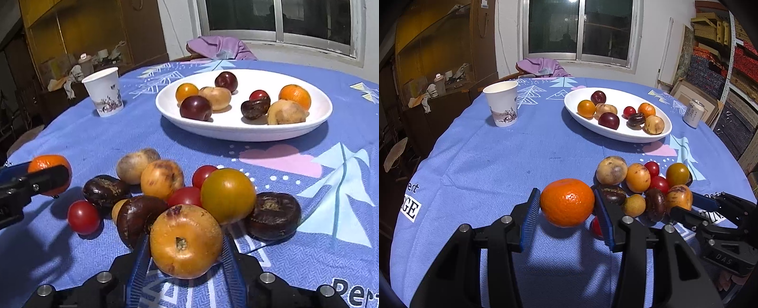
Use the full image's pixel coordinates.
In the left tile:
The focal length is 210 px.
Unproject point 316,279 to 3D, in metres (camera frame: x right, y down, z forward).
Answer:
(0.088, 0.081, 0.102)

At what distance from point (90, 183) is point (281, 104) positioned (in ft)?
0.696

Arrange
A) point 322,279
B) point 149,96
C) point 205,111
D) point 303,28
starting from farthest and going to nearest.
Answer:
point 303,28 → point 149,96 → point 205,111 → point 322,279

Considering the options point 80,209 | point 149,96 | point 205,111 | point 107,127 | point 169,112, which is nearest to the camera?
point 80,209

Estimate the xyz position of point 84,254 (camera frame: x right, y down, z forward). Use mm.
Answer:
(-90, 82, 144)

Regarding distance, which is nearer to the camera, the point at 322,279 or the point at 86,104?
the point at 322,279

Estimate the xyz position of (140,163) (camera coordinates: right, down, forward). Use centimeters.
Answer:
(-4.4, 0.8, 18.3)

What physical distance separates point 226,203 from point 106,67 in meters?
1.454

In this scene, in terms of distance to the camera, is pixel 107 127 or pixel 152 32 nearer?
pixel 107 127

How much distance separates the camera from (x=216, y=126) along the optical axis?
0.200 meters

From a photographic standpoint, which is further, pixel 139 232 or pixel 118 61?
pixel 118 61

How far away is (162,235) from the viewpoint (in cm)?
10.7

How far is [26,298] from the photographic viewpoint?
0.339 ft

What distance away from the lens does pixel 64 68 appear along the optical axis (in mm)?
1583

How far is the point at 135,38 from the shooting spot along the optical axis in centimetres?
112.1

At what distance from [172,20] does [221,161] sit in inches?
57.78

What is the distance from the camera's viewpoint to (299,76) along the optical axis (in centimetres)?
43.9

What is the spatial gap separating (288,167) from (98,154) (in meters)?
0.238

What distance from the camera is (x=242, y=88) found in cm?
36.5

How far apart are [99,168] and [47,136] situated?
0.210m

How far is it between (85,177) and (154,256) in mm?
167

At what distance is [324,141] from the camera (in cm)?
22.4

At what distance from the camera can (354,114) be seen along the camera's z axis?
11.01 inches
